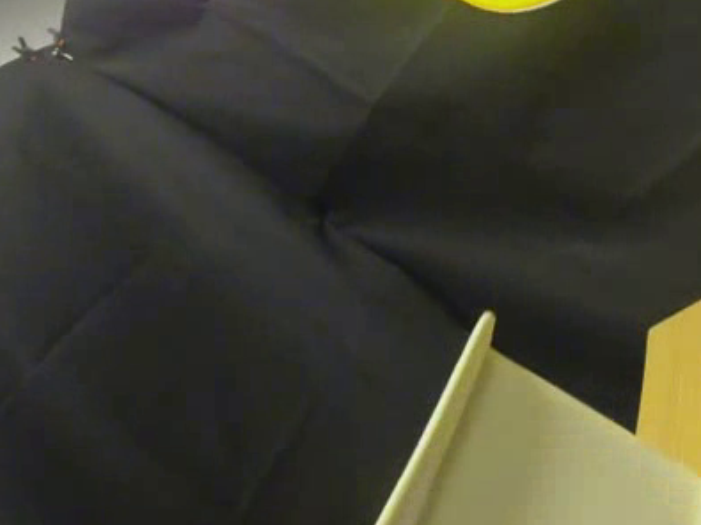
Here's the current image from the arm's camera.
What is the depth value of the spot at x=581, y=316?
0.91 m
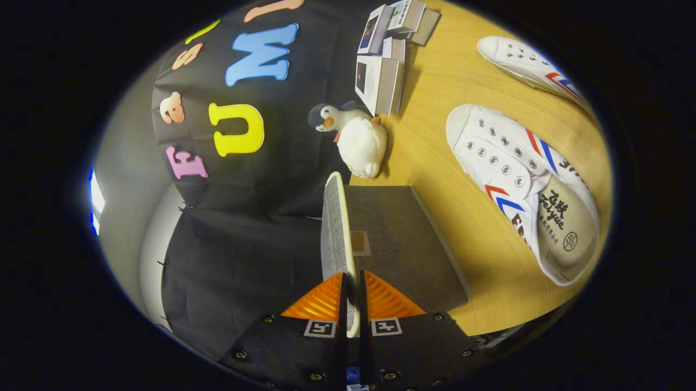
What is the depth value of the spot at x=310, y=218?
1.13 m
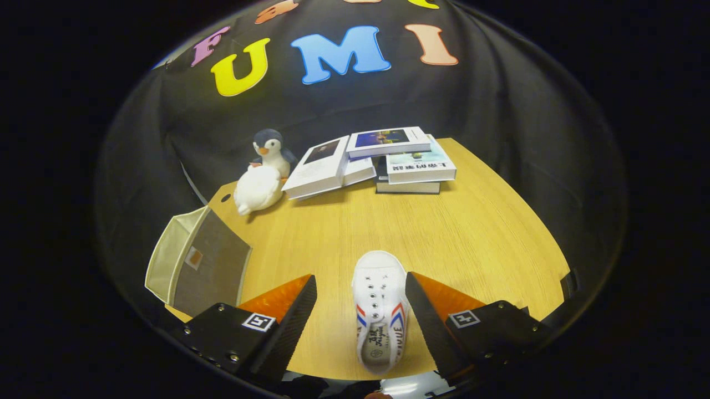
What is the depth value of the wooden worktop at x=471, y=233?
0.31 m
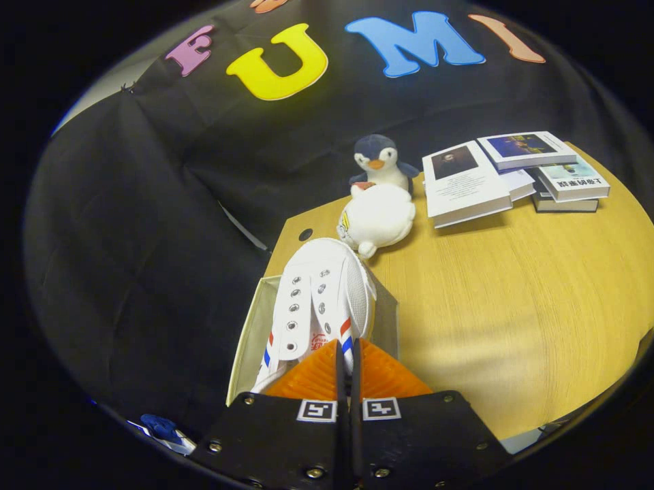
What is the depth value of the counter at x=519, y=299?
0.25 m
